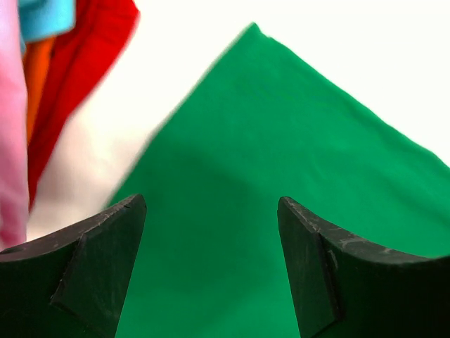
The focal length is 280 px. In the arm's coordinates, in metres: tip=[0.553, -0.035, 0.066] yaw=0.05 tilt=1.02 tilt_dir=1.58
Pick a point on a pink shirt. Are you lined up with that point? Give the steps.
Pink shirt: at (13, 88)
Going straight down, the gripper lands at: (209, 204)
Gap right in the picture ≈ -0.100 m
Gap up in the picture ≈ 0.057 m
Picture right, in the arm's axes = (cos(yaw), sin(yaw)) = (cos(0.05), sin(0.05)) = (0.999, 0.050)
Picture up, in the arm's axes = (-sin(yaw), cos(yaw)) = (-0.050, 0.999)
Move = gap right × picture right + gap up × picture up = -0.100 × (0.999, 0.050) + 0.057 × (-0.050, 0.999) = (-0.103, 0.052) m
New position = tip + move = (0.553, -0.035) + (-0.103, 0.052) = (0.450, 0.017) m
Distance to move = √((-0.103)² + 0.052²) = 0.115 m
Lined up (within 0.02 m)? 0.115 ≥ 0.02, so no
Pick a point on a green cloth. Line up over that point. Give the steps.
Green cloth: at (266, 130)
Going straight down, the gripper lands at: (209, 204)
Gap right in the picture ≈ 0.040 m
Gap up in the picture ≈ 0.052 m
Picture right, in the arm's axes = (cos(yaw), sin(yaw)) = (cos(0.05), sin(0.05)) = (0.999, 0.050)
Picture up, in the arm's axes = (-sin(yaw), cos(yaw)) = (-0.050, 0.999)
Move = gap right × picture right + gap up × picture up = 0.040 × (0.999, 0.050) + 0.052 × (-0.050, 0.999) = (0.037, 0.054) m
New position = tip + move = (0.553, -0.035) + (0.037, 0.054) = (0.590, 0.019) m
Distance to move = √(0.037² + 0.054²) = 0.065 m
Lined up before moving (within 0.02 m)? 0.065 ≥ 0.02, so no
